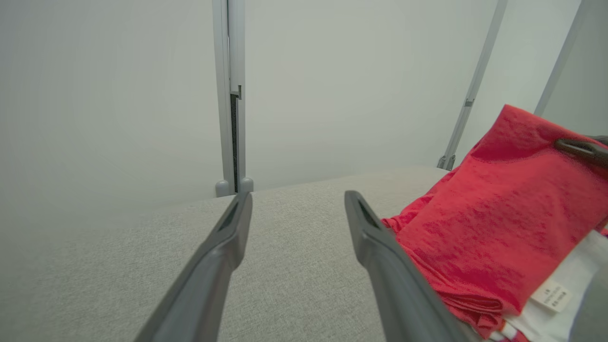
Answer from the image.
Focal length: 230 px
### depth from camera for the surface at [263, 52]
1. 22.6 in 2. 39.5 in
1. 22.6 in

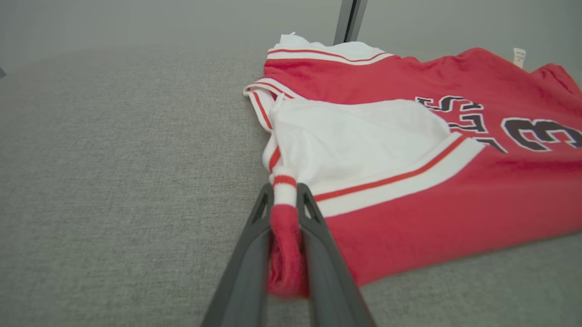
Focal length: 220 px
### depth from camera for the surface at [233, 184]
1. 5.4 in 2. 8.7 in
1. 5.4 in

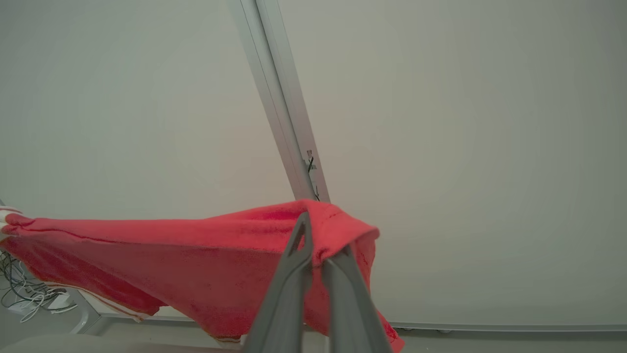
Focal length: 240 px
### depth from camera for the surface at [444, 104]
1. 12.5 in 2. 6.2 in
1. 12.5 in

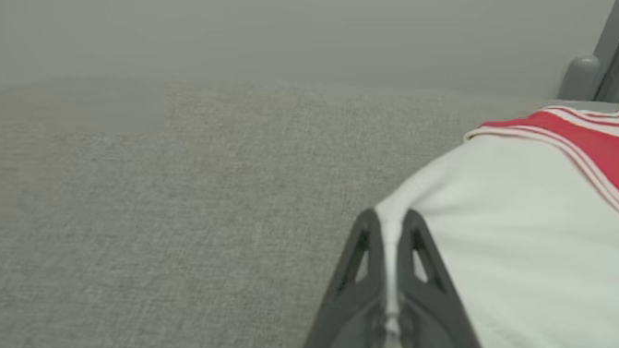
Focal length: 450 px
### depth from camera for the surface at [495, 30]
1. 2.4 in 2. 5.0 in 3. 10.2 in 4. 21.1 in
4. 21.1 in

